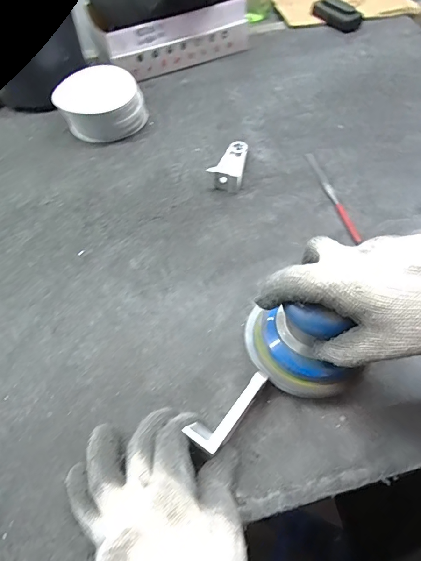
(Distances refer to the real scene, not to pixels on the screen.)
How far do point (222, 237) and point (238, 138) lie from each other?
199 mm

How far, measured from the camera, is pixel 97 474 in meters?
0.28

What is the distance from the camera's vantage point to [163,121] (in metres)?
0.60

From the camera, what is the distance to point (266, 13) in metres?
0.83

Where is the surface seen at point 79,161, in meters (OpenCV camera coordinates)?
(-0.195, -0.176, 0.547)

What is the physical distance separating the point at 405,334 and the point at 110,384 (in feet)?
0.88

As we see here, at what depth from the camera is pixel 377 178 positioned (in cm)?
52.0

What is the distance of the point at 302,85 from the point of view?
2.134ft

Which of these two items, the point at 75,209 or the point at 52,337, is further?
the point at 75,209

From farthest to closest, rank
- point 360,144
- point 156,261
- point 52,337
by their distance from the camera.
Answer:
point 360,144, point 156,261, point 52,337

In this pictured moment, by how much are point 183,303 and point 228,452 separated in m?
0.17

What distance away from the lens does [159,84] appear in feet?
2.14

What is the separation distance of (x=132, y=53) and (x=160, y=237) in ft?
1.20

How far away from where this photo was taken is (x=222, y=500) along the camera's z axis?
0.866ft

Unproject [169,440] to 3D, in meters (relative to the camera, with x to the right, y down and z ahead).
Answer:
(-0.032, 0.126, 0.282)

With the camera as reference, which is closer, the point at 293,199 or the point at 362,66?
the point at 293,199

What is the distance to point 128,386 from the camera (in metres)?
0.36

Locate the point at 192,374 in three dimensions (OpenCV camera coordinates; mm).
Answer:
(-18, 95, 363)

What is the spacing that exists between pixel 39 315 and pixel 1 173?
26.4cm

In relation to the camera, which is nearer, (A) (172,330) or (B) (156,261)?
(A) (172,330)

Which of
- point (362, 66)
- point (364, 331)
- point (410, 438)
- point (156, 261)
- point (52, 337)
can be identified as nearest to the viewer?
point (364, 331)

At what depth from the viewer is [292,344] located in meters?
0.33

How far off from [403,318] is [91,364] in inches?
11.38
